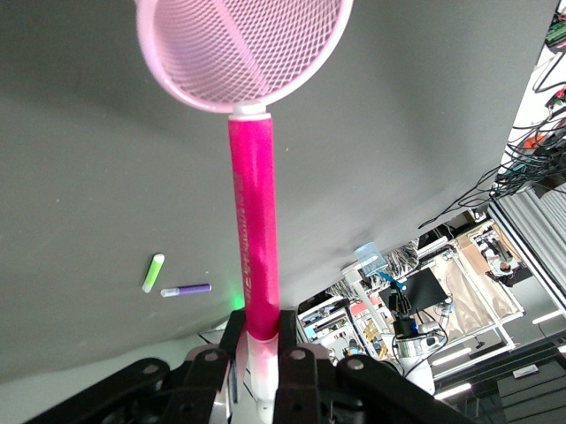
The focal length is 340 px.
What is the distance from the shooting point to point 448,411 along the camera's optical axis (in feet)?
0.29

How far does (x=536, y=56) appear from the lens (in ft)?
1.60

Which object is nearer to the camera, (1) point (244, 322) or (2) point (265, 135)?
(2) point (265, 135)

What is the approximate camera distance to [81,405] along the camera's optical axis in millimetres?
93

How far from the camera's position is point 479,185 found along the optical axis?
114.3 cm

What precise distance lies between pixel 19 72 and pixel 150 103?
8.3 centimetres

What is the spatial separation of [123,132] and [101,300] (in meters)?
0.41

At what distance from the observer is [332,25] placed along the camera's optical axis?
0.15 metres

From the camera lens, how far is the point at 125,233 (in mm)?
422

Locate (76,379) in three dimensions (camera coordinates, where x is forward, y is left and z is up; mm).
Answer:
(888, 547, -428)

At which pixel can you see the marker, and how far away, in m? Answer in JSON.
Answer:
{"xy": [187, 290], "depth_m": 0.711}

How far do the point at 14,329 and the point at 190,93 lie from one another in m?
0.59

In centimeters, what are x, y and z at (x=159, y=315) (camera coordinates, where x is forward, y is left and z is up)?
(81.4, 30.1, -23.9)

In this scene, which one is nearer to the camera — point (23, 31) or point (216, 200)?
point (23, 31)

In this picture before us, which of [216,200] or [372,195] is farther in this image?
[372,195]

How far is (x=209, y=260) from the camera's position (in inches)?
24.98

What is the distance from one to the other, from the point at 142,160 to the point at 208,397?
0.28 metres

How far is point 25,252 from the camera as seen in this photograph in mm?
364
